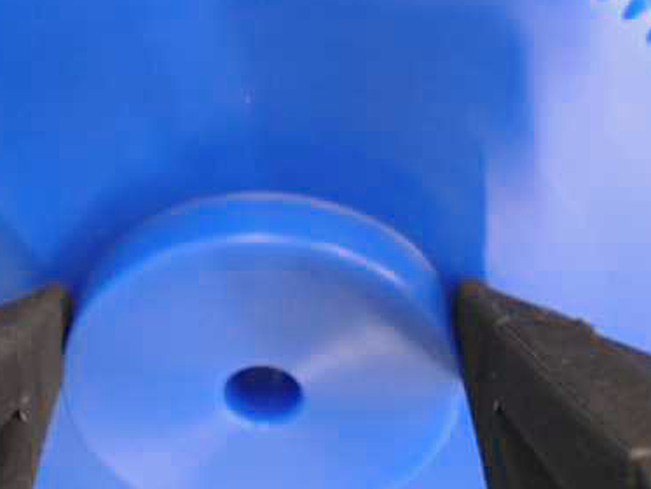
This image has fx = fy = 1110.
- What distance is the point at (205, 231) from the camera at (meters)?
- 0.153 m.
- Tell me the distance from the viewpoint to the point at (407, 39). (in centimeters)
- 15.0 cm.
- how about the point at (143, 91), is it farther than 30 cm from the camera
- No.
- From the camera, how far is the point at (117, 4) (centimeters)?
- 14.6 cm.
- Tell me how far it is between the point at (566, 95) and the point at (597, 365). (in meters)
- 0.049 m.
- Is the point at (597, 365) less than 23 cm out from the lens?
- Yes.
